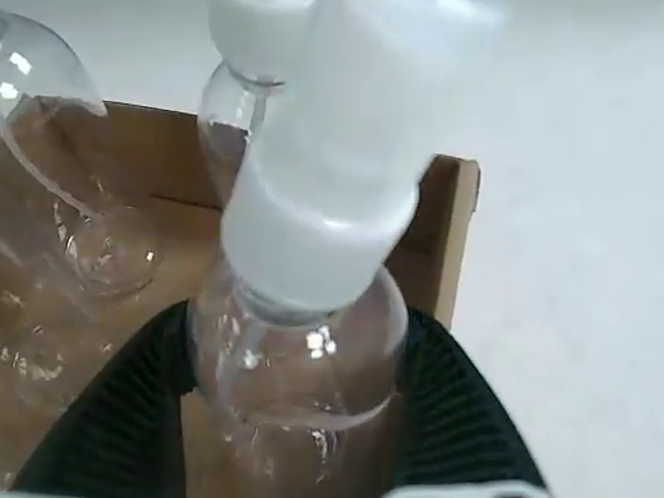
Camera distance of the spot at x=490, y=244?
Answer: 225 millimeters
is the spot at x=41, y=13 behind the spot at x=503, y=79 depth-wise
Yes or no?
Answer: yes
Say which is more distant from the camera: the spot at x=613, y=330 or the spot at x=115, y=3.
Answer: the spot at x=115, y=3
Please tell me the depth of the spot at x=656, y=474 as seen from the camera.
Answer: 175 millimeters
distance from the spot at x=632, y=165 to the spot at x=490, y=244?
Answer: 73 millimeters
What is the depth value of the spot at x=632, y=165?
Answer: 244 millimeters
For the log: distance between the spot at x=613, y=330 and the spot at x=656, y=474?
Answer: 48 millimeters
